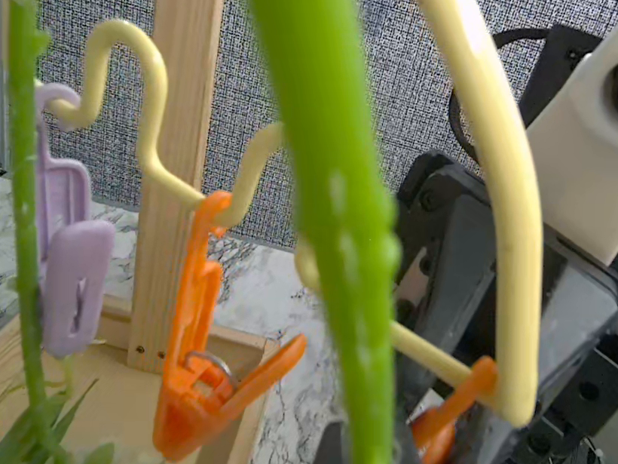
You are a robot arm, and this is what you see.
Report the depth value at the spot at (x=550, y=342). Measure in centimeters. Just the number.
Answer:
15.1
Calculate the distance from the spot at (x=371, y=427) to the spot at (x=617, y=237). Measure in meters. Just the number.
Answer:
0.148
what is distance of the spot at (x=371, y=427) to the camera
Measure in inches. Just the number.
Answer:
2.6
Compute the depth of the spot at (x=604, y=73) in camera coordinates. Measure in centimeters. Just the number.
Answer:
13.2
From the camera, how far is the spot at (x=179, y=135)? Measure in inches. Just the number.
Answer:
16.1
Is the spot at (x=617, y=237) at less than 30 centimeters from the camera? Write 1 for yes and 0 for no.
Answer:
1
